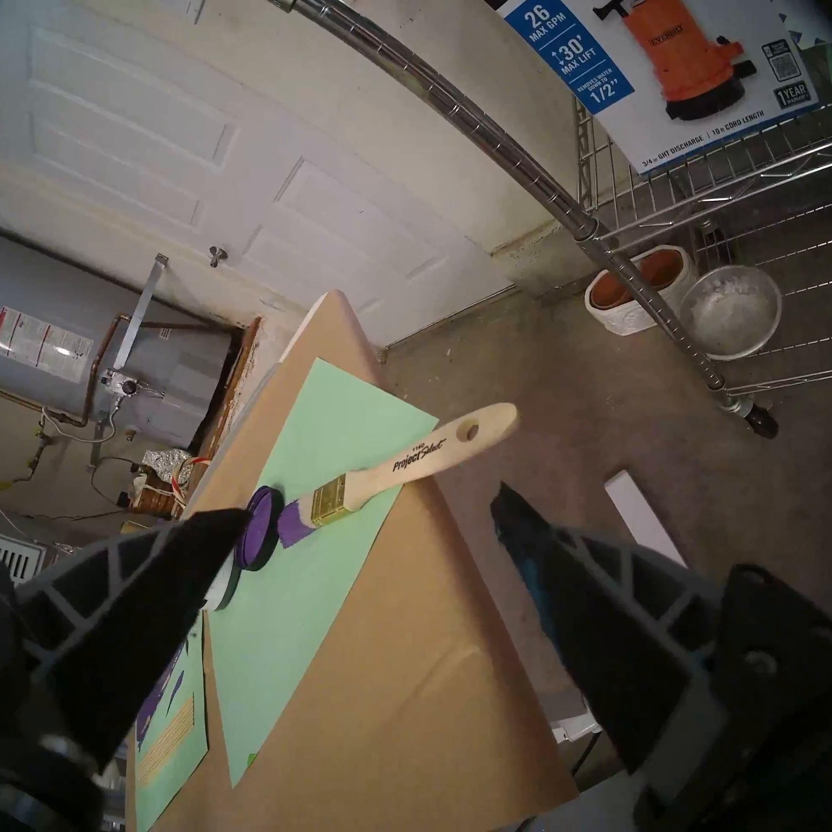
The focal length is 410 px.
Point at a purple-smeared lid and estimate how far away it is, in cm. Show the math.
Location: (257, 544)
Edges: (250, 570), (272, 487)
Size in pixels = sqrt((272 - 250)^2 + (570 - 487)^2) = 86 px
True size ≈ 6.9 cm
Depth = focal length * true size / size in pixels = 410 * 6.9 / 86 = 32.9 cm
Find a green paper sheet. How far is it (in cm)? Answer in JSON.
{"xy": [343, 426], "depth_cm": 29.8}
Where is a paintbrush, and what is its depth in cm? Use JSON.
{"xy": [470, 434], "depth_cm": 18.1}
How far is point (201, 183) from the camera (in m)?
1.198
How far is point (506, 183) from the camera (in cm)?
91.3
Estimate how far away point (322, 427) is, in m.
0.330
